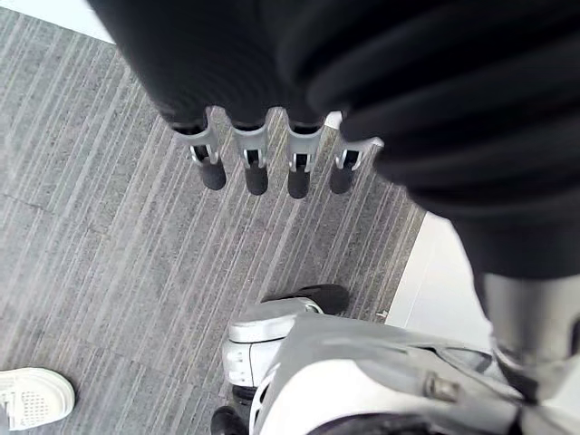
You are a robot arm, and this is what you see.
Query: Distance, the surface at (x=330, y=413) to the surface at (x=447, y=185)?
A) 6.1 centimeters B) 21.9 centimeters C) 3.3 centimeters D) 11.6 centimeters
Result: D) 11.6 centimeters
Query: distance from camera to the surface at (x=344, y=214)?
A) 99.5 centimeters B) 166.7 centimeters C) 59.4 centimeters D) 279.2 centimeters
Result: C) 59.4 centimeters
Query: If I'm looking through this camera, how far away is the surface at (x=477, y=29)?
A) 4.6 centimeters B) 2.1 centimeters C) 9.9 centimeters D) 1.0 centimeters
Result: A) 4.6 centimeters
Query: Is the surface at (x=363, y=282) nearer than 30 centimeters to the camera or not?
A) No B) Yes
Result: A) No
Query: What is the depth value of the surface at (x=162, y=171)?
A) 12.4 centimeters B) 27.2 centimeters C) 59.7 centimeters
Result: C) 59.7 centimeters
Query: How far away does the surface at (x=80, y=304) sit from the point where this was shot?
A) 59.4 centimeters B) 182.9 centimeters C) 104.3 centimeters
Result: A) 59.4 centimeters
